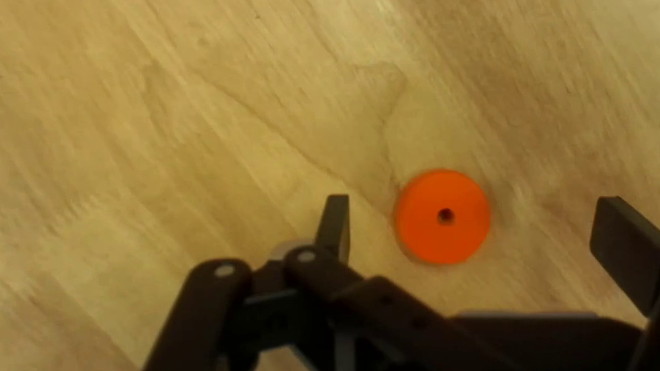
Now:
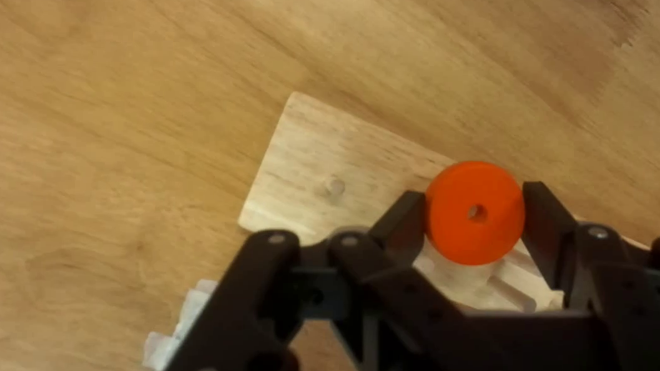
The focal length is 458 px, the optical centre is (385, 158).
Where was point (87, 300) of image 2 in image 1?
out of view
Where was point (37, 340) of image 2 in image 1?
out of view
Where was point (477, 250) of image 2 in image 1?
moved
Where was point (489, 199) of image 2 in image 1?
moved
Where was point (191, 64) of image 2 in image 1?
out of view
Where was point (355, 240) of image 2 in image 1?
on the gripper
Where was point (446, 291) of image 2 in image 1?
on the gripper
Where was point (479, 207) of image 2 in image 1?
moved
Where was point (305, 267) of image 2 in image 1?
on the gripper
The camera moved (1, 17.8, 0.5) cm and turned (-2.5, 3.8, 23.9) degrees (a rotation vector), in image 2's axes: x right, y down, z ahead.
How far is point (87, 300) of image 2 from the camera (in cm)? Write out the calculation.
Same point in image 1: out of view, so can't triangulate
Depth ≈ 16.1 cm
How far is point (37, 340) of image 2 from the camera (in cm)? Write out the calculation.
Same point in image 1: out of view, so can't triangulate
Depth ≈ 15.7 cm
